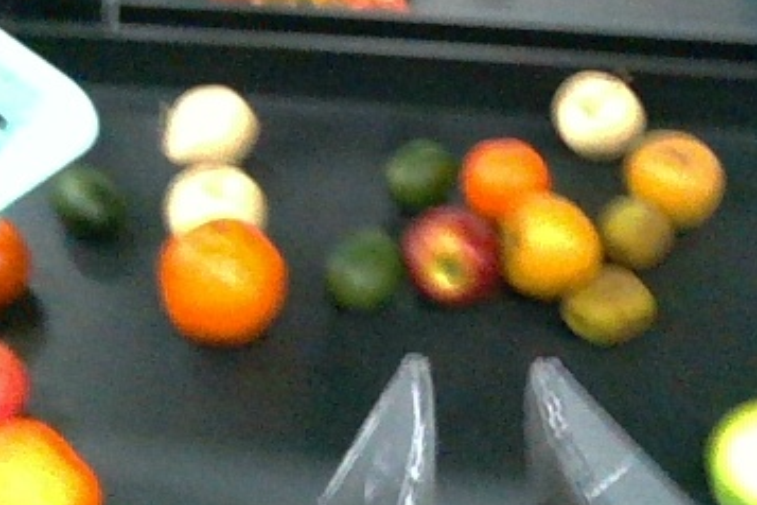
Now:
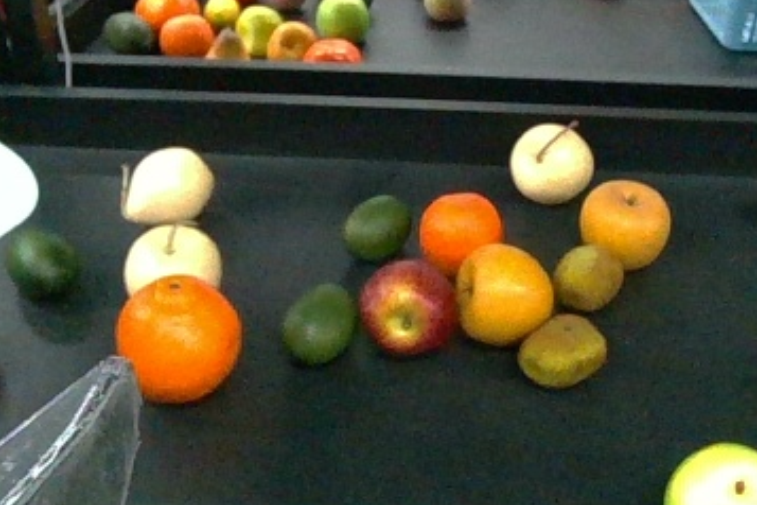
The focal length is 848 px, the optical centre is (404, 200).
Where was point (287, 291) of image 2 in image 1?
[331, 237]
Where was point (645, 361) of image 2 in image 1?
[693, 319]
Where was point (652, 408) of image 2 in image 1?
[699, 366]
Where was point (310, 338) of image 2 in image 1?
[355, 284]
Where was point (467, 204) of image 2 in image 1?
[513, 155]
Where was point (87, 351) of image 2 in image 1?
[130, 290]
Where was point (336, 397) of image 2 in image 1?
[379, 344]
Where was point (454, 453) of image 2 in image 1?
[498, 403]
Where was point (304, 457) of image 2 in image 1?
[347, 401]
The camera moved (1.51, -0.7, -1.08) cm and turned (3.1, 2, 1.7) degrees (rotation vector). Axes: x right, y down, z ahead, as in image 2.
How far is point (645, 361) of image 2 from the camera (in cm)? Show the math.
In image 1: (693, 319)
Lens distortion: small
Without the rotation = (693, 319) rotated by (-3.1, -2, -1.7) degrees = (667, 356)
Parallax in x = 667 - 645 = 22 px
Pixels from centre = 667 - 404 = 263 px
Depth = (focal length * move right - pixels from centre * move ahead) / parallax = (848 * 1.51 - 263 * (-1.08)) / 22 = (1280.48 - (-284.04)) / 22 = 1564.52 / 22 = 71.1 cm
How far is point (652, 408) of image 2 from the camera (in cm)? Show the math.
In image 1: (699, 366)
Lens distortion: small
Without the rotation = (699, 366) rotated by (-3.1, -2, -1.7) degrees = (675, 404)
Parallax in x = 675 - 652 = 23 px
Pixels from centre = 675 - 404 = 271 px
Depth = (focal length * move right - pixels from centre * move ahead) / parallax = (848 * 1.51 - 271 * (-1.08)) / 23 = (1280.48 - (-292.68)) / 23 = 1573.16 / 23 = 68.4 cm
